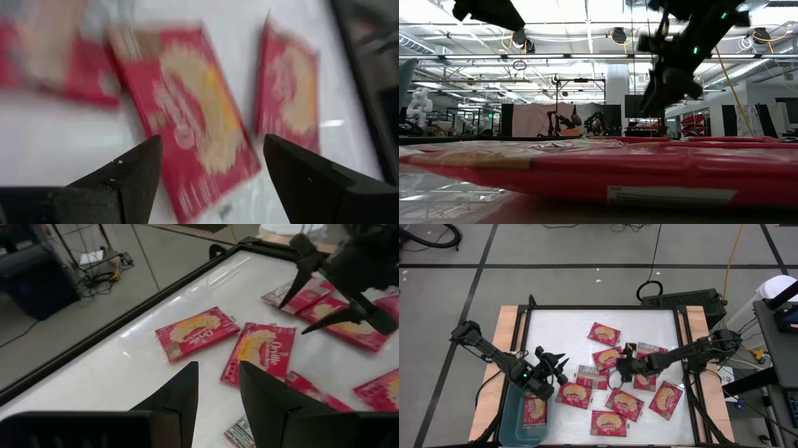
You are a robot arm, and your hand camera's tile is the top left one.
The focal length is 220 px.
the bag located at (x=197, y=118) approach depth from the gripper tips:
4.9 centimeters.
